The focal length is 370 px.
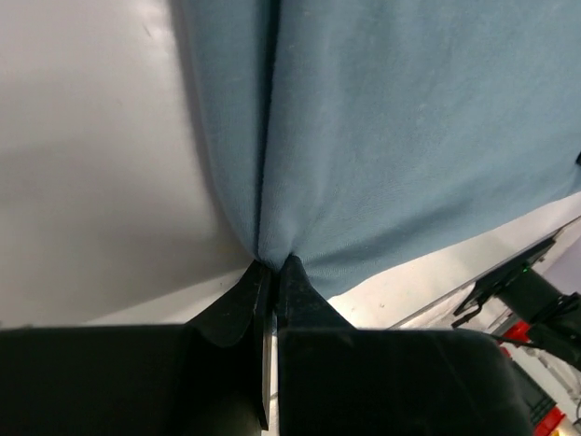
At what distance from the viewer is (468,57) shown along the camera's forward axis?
124mm

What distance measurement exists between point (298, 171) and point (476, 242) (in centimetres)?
26.5

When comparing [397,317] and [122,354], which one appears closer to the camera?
[122,354]

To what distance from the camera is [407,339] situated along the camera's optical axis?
3.2 centimetres

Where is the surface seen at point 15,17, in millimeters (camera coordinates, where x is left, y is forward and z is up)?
(46, 61, 33)

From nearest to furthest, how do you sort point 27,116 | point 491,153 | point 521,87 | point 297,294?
point 27,116
point 297,294
point 521,87
point 491,153

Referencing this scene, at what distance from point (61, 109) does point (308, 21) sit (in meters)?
0.057

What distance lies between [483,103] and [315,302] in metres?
0.113

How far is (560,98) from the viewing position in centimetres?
17.3

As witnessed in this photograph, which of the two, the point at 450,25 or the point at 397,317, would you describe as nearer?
the point at 450,25

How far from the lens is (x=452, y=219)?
0.214m

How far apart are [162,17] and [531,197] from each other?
0.861 ft

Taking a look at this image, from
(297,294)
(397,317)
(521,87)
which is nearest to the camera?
(297,294)

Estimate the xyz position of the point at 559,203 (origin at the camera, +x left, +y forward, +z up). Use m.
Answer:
(-0.303, 0.405, 0.016)

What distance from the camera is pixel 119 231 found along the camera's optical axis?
0.102 m

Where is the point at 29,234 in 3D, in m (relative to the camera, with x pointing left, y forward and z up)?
(0.063, 0.088, -0.004)

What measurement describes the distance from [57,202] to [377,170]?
0.105 m

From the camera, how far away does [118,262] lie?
0.110 m

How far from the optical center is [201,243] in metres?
0.125

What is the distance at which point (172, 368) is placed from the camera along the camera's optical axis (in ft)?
0.108

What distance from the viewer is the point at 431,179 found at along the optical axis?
0.165 meters

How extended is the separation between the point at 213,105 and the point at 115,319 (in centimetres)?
8.5
